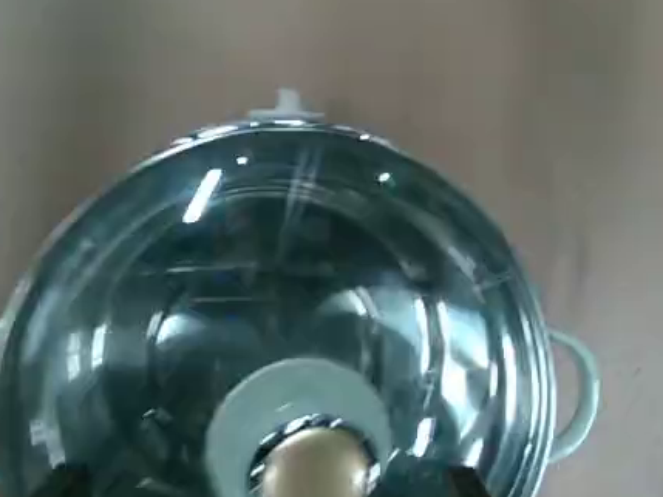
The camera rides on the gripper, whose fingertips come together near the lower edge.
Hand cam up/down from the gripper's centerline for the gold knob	down
